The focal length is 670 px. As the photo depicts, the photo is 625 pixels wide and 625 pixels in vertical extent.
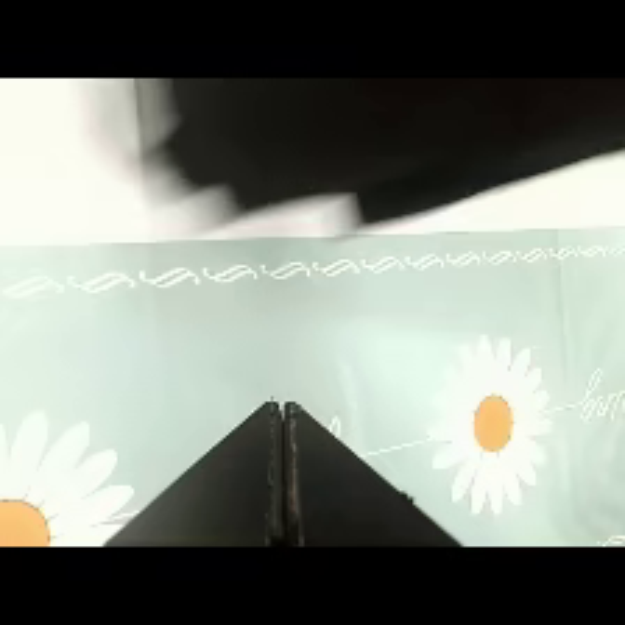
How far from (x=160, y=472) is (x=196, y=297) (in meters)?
0.090

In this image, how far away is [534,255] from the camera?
48.2 cm

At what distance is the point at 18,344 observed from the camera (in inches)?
11.86

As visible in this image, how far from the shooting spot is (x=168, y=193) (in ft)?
1.116

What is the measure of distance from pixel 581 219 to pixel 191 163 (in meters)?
0.320

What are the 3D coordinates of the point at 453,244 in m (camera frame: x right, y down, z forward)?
(0.107, -0.052, 0.442)

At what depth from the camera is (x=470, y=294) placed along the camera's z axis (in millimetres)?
448

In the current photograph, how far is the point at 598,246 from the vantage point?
0.521 metres

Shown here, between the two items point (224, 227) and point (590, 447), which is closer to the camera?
point (224, 227)

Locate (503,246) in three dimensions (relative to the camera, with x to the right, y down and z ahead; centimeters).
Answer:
(14.7, -5.3, 46.6)

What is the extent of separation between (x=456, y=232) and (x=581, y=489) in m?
0.222

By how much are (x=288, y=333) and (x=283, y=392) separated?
0.033m

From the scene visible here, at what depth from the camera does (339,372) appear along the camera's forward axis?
1.282ft

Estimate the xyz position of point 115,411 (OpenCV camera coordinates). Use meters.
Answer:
(-0.084, 0.043, 0.323)

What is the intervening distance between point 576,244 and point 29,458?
0.410 metres

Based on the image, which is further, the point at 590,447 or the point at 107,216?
the point at 590,447

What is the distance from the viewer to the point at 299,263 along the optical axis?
1.247 feet

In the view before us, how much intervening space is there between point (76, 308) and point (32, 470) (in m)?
0.076

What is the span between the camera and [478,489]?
445 millimetres

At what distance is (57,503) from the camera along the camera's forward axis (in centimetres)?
30.6
